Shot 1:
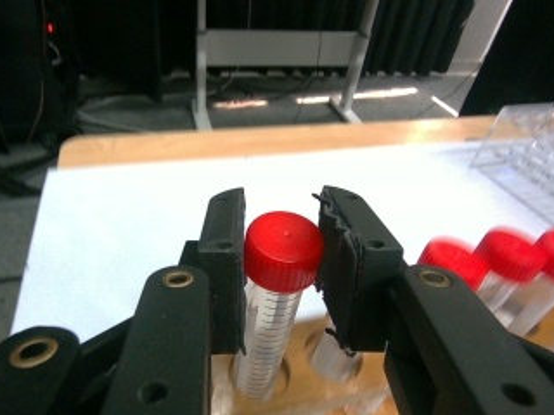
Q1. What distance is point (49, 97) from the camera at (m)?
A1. Approx. 1.22 m.

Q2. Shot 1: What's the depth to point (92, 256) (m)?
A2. Approx. 0.28 m.

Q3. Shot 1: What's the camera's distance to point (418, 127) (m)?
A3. Approx. 0.57 m.

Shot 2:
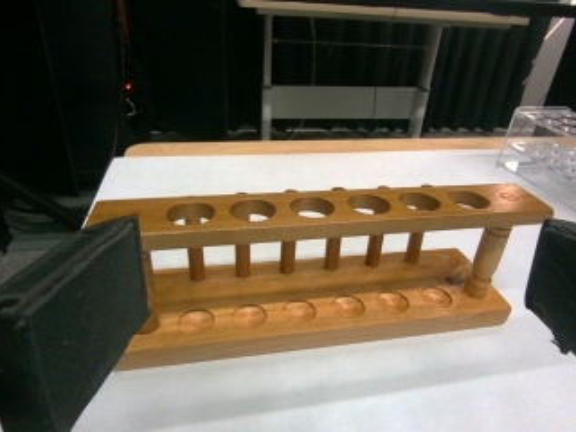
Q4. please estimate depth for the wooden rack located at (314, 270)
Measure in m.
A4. Approx. 0.27 m.

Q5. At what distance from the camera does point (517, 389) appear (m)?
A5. Approx. 0.21 m.

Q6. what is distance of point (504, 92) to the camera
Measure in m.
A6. Approx. 2.39 m.

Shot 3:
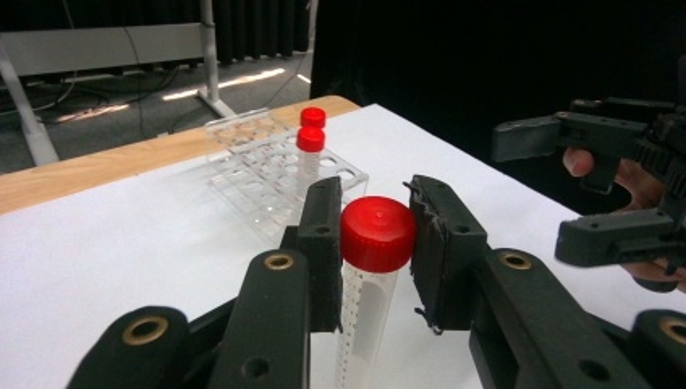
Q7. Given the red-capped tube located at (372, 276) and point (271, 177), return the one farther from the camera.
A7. Point (271, 177).

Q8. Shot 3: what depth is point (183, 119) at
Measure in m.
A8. Approx. 1.66 m.

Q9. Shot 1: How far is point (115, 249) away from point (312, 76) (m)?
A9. Approx. 2.22 m.

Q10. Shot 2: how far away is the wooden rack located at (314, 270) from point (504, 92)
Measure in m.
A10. Approx. 2.63 m.

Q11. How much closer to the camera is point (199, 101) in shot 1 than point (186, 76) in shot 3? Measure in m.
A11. 0.33 m.

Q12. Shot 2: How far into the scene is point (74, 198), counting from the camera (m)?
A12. Approx. 1.49 m.

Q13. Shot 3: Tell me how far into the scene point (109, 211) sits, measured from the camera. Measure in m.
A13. Approx. 0.34 m.

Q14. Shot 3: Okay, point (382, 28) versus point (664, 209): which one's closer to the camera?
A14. Point (664, 209).

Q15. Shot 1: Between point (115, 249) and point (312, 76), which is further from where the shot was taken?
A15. Point (312, 76).

